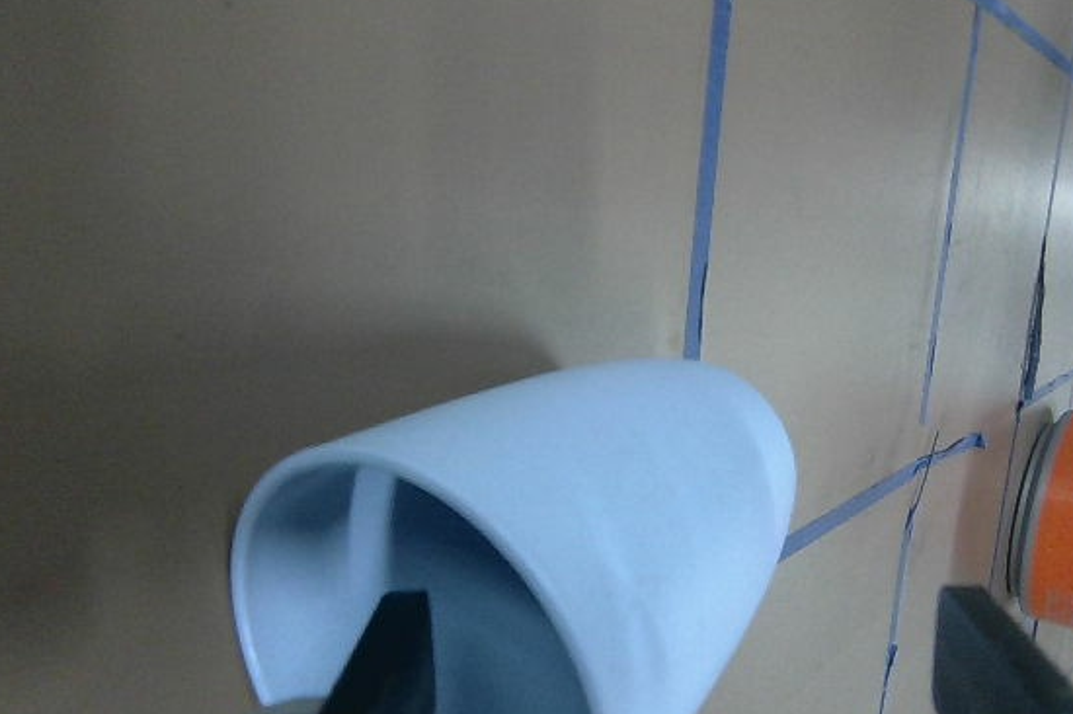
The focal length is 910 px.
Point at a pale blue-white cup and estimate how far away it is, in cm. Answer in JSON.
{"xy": [588, 517], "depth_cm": 14.0}
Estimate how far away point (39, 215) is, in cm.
12.9
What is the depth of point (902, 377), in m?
0.445
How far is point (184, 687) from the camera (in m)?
0.160
